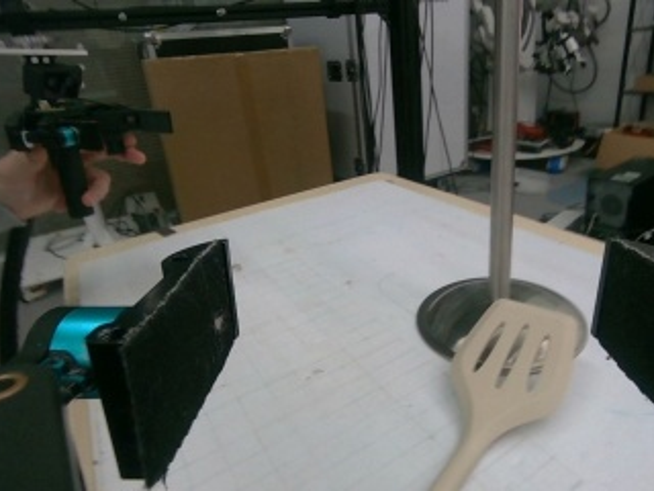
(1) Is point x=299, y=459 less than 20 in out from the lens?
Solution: yes
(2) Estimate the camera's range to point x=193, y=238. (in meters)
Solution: 0.686 m
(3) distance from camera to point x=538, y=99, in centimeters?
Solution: 339.2 cm
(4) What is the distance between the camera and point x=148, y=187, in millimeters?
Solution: 2480 mm
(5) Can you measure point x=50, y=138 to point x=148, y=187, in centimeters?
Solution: 222.4 cm
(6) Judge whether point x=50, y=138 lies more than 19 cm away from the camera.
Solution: yes
